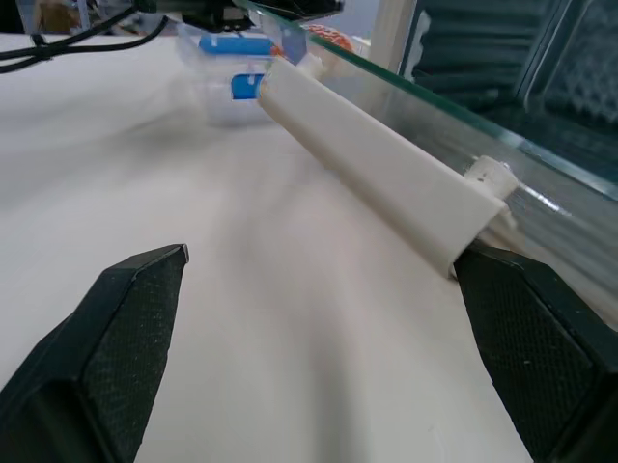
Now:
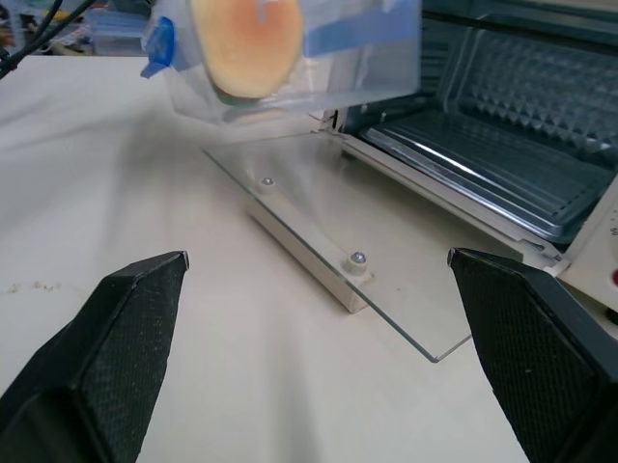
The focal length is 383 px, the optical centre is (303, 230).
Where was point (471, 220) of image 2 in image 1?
hidden
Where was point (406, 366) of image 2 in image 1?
out of view
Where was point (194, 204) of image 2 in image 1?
[171, 228]
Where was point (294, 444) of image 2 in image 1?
out of view
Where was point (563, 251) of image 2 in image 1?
out of view
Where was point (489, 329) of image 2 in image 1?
on the gripper
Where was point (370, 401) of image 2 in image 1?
out of view
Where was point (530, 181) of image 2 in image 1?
out of view
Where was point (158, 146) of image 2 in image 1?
[155, 144]
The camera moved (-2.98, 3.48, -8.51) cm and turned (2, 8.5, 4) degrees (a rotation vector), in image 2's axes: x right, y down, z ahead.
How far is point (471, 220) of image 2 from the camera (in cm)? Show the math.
Same point in image 1: hidden, so can't triangulate
Depth by eye ~ 29.7 cm
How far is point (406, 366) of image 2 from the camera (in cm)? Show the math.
Same point in image 1: out of view, so can't triangulate
Depth by eye ~ 20.1 cm
